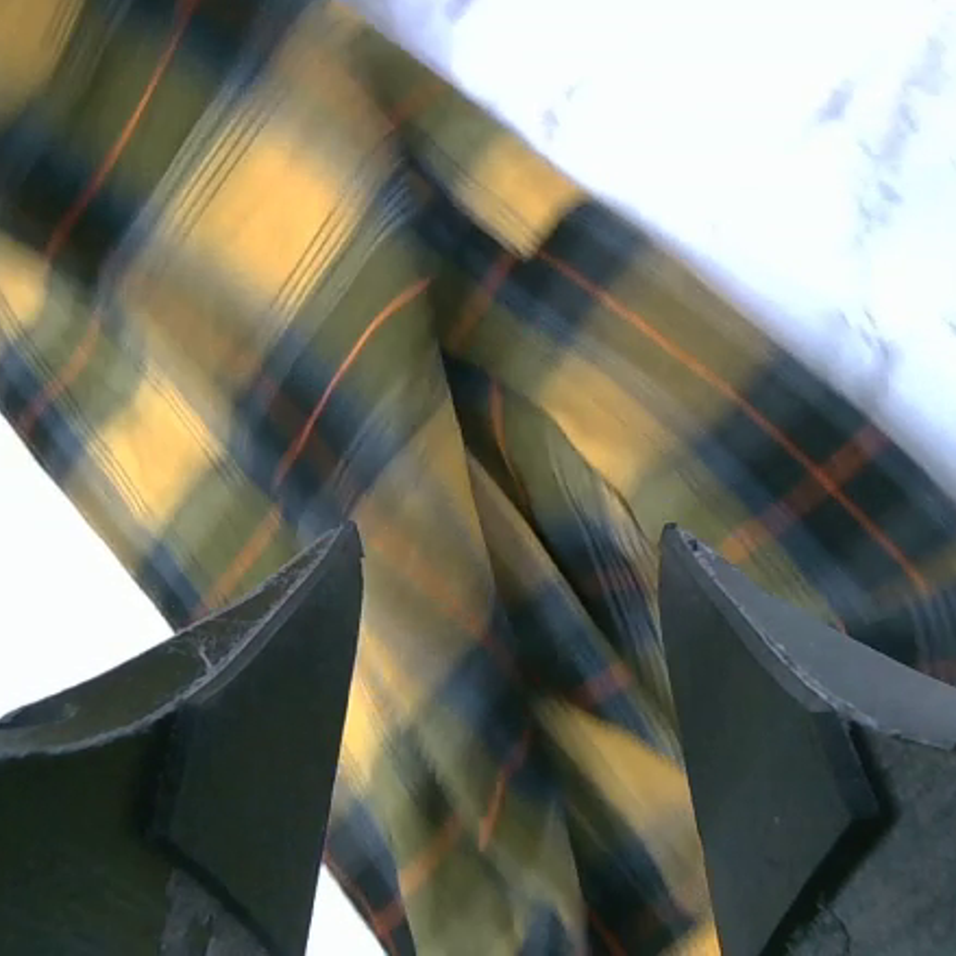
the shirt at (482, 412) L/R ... Left.
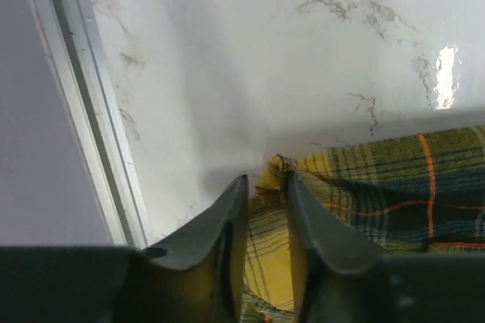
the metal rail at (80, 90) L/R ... Left.
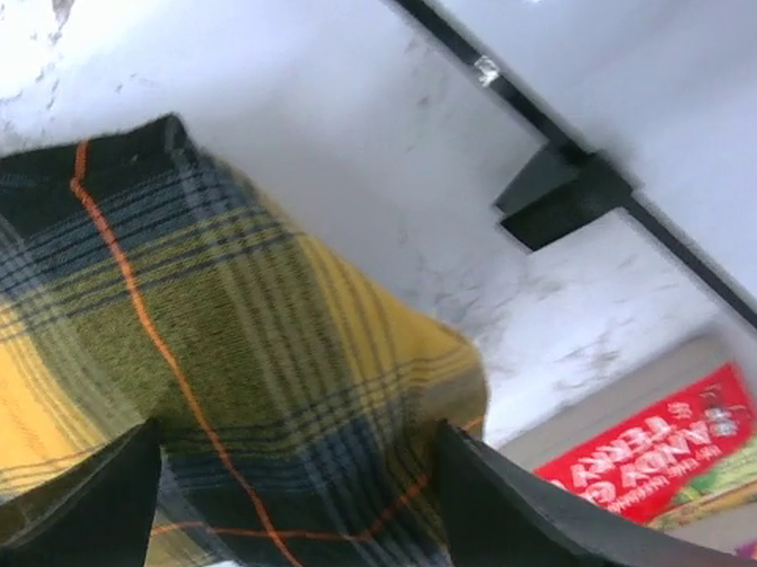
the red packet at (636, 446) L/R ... Right.
